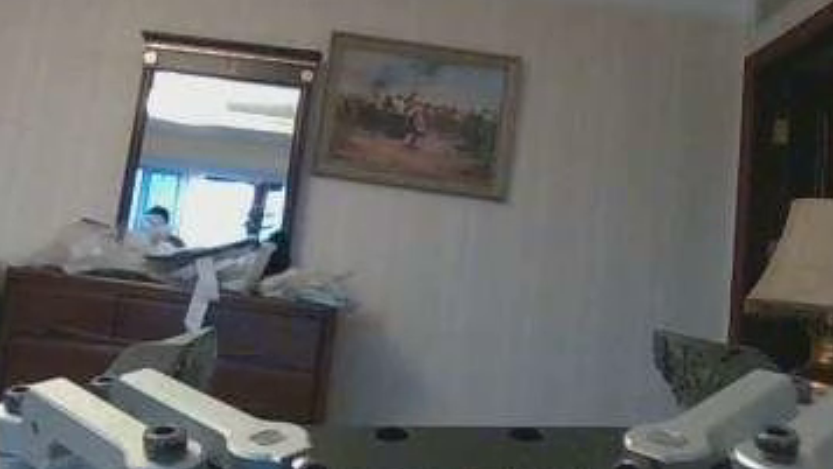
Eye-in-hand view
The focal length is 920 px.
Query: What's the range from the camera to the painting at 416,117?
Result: Close to 150.9 inches.
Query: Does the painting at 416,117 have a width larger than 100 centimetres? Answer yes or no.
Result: no
